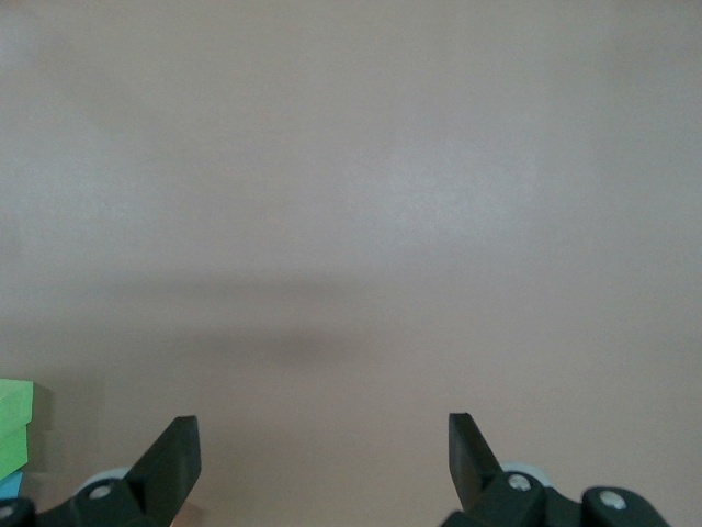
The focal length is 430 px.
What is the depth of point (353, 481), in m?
0.622
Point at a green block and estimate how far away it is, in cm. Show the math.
Location: (15, 392)
Endpoints: (16, 380), (16, 428)
Size in pixels = 428 - 380 = 48 px
Actual size: about 6.8 cm
Distance from the camera = focal length * actual size / size in pixels = 430 * 6.8 / 48 = 60.9 cm
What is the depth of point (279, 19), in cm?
57.3
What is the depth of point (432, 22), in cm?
56.4
